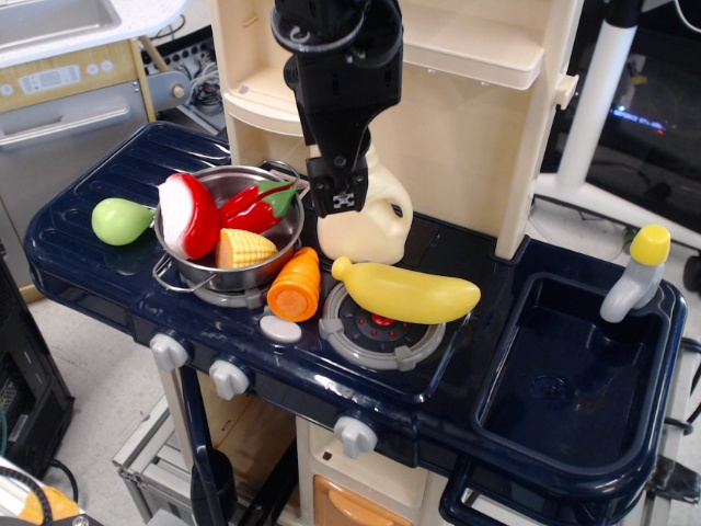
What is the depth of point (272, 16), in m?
0.283
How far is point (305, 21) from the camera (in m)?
0.272
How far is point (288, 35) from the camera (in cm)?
27.7
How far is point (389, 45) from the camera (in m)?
0.285
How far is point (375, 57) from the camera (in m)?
0.290
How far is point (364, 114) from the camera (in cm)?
31.4
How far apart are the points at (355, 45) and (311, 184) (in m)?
0.068
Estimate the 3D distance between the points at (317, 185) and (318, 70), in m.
0.054
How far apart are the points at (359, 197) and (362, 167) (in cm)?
2.0
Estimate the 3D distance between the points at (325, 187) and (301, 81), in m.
0.051
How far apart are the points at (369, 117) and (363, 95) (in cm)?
1.1
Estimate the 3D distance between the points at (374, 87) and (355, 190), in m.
0.050
